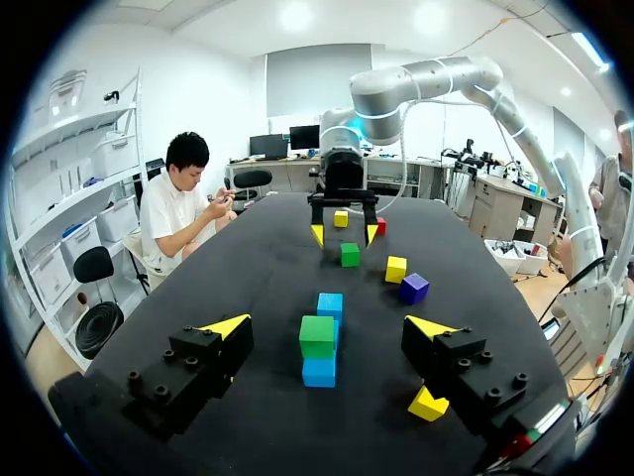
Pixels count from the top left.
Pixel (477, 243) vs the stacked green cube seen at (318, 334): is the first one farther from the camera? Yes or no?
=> yes
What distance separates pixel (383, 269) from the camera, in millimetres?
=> I'd say 356 millimetres.
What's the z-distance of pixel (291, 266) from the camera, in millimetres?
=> The depth is 370 millimetres.
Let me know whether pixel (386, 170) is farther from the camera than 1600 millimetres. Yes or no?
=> yes
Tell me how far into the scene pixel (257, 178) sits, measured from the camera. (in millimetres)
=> Around 1561 millimetres.
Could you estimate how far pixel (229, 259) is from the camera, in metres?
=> 0.391 metres or so.
